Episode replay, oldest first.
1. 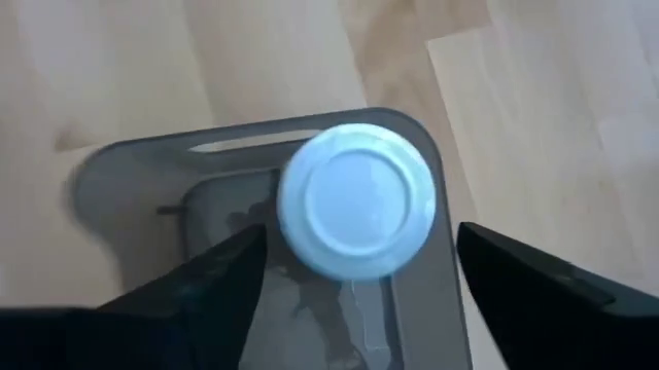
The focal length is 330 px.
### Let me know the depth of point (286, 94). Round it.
approx. 8 inches

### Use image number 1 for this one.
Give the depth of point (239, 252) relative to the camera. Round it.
approx. 3 inches

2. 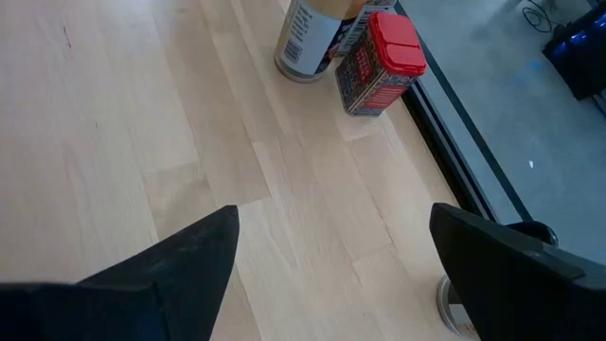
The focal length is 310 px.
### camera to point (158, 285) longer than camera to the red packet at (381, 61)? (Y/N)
N

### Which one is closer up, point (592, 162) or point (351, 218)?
point (351, 218)

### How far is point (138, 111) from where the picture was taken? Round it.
approx. 10 inches

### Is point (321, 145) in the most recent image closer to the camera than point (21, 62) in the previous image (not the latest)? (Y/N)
N

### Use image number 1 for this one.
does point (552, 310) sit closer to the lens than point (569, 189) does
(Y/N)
Y

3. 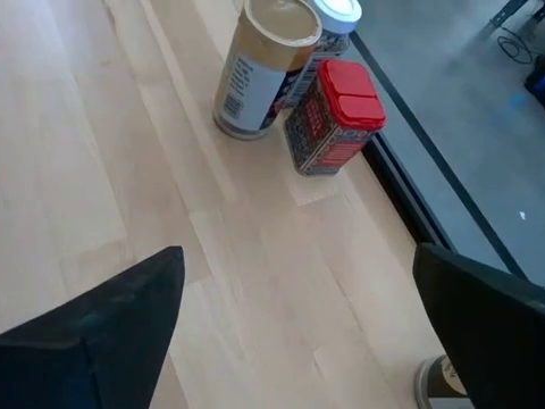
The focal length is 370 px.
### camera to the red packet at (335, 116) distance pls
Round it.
approx. 11 inches

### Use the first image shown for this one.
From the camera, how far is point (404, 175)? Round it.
approx. 4 inches

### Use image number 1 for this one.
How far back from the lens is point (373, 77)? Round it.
approx. 8 inches

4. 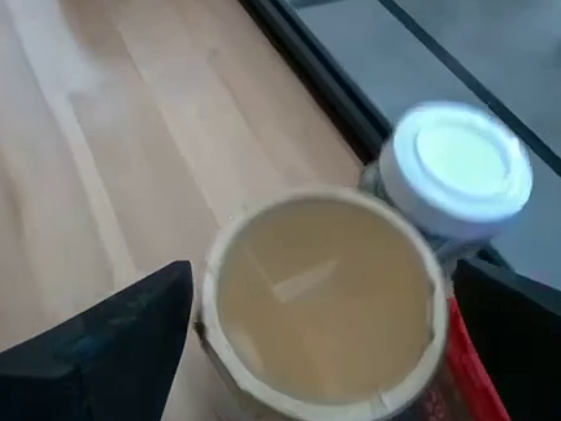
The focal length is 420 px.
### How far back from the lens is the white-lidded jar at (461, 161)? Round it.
approx. 5 inches

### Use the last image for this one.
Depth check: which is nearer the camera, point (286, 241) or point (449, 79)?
point (286, 241)

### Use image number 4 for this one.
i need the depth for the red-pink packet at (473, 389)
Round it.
approx. 5 inches

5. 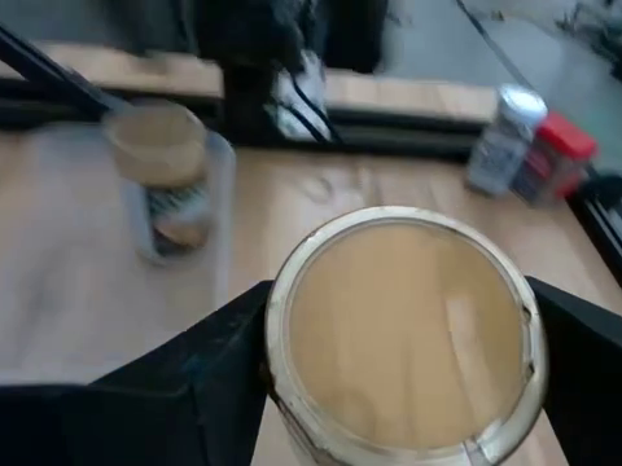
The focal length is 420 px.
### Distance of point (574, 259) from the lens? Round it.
approx. 16 inches

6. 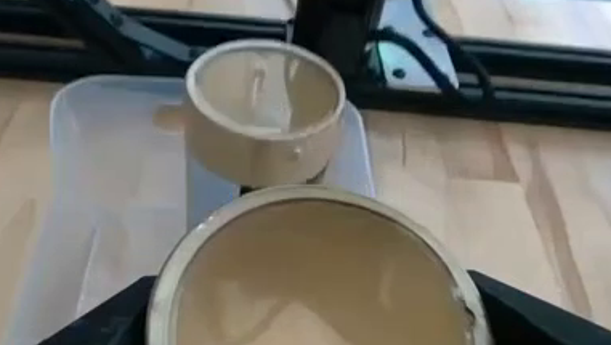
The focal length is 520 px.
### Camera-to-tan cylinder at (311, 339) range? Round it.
approx. 3 inches

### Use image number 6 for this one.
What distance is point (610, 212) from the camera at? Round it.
approx. 13 inches

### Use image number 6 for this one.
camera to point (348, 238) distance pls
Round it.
approx. 4 inches

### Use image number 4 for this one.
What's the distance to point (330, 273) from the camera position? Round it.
approx. 4 inches

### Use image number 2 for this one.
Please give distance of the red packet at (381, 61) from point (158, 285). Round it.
approx. 10 inches

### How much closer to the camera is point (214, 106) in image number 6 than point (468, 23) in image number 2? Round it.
73 inches

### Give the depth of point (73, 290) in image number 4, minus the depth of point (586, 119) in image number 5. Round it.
-84 inches

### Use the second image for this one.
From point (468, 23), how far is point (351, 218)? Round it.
approx. 91 inches

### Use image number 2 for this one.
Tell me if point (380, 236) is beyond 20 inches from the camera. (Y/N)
N

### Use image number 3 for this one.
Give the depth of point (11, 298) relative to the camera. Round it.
approx. 9 inches

